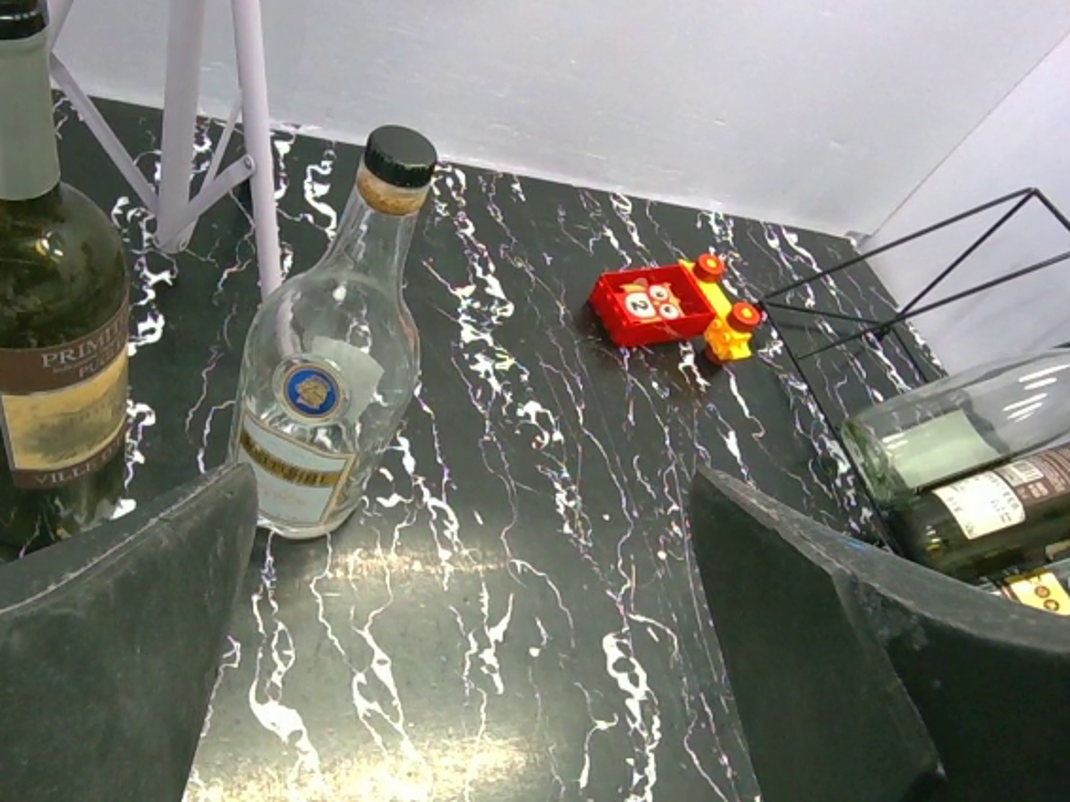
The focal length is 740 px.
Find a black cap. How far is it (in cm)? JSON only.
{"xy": [401, 156], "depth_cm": 28.7}
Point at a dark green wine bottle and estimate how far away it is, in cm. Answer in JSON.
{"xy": [17, 278], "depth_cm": 26.1}
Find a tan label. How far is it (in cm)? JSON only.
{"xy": [61, 396], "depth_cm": 30.0}
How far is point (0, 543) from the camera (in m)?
0.383
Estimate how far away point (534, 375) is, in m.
0.611
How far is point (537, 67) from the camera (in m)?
0.715
